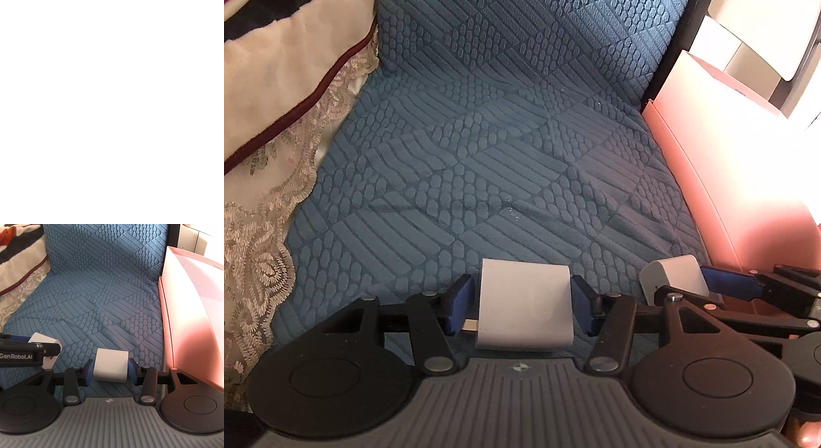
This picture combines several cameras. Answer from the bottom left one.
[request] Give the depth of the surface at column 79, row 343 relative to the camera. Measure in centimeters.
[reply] Around 21.8 cm
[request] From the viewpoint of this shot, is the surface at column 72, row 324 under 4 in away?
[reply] Nope
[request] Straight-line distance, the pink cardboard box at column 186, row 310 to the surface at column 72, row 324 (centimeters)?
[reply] Around 19.7 cm
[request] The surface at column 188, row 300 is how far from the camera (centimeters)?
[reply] Around 13.0 cm
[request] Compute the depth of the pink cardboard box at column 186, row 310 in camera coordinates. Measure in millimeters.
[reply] Around 137 mm
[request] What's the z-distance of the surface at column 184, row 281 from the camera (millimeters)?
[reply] Around 140 mm
